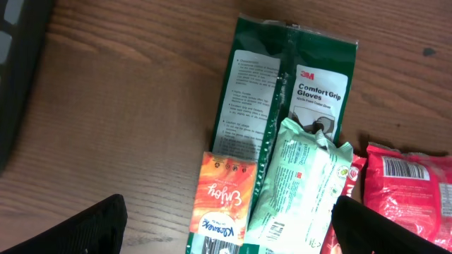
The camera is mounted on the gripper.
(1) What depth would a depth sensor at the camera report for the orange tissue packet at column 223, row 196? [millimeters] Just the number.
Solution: 203
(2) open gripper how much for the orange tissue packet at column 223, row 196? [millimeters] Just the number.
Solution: 50
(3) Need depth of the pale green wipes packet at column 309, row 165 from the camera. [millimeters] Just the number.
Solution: 215
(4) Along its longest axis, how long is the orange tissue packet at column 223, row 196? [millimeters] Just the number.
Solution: 74
